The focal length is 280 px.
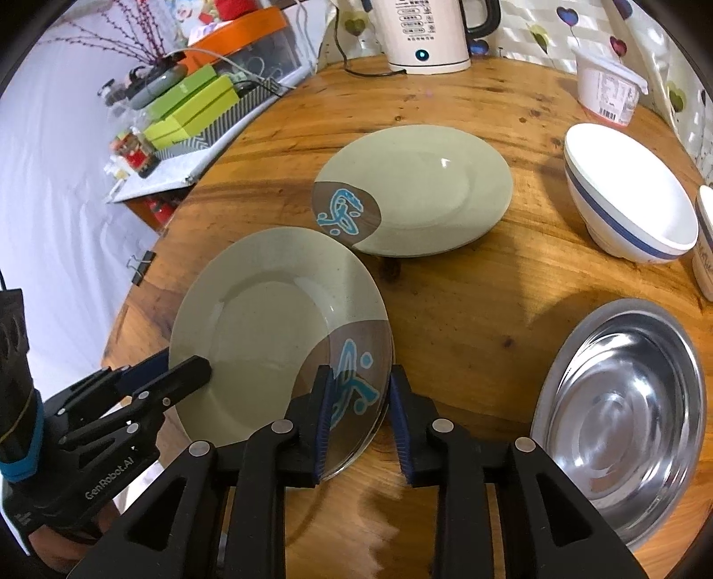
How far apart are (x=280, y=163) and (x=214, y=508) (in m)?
0.313

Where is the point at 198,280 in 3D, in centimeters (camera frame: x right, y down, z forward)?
(-11.0, -1.5, 16.8)

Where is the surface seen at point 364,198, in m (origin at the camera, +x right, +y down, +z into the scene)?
(0.007, -0.077, 0.195)

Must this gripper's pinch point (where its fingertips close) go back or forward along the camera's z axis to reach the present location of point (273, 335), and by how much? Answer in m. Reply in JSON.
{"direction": "forward", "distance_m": 0.029}

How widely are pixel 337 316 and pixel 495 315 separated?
0.090m

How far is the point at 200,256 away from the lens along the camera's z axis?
0.802 ft

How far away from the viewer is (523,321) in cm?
13.5

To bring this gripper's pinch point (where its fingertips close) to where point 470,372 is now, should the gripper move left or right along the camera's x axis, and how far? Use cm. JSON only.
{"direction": "right", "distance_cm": 6.0}

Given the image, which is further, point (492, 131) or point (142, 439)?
point (492, 131)

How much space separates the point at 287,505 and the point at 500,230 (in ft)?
0.728

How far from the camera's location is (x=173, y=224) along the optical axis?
0.303m

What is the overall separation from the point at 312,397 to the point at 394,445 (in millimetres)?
63

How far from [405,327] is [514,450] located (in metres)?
0.100

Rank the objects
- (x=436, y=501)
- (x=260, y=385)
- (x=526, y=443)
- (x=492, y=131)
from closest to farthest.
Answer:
1. (x=526, y=443)
2. (x=436, y=501)
3. (x=260, y=385)
4. (x=492, y=131)

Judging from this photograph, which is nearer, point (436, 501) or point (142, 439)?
point (142, 439)

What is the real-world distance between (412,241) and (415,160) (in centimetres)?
9.2

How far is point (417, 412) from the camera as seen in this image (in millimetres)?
87

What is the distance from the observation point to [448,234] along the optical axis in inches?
6.07

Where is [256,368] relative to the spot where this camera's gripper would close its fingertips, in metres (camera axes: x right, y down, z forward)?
(-0.061, 0.004, 0.026)

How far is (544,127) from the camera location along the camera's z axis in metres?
0.197

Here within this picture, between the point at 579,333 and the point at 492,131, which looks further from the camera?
the point at 492,131

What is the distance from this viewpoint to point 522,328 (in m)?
0.134

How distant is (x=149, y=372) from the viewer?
14.3 centimetres

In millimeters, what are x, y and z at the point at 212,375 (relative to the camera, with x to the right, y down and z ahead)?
(-95, 48, 159)

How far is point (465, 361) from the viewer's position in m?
0.137

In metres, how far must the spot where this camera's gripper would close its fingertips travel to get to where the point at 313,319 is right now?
0.043

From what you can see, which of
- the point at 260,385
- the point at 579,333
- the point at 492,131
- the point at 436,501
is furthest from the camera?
the point at 492,131
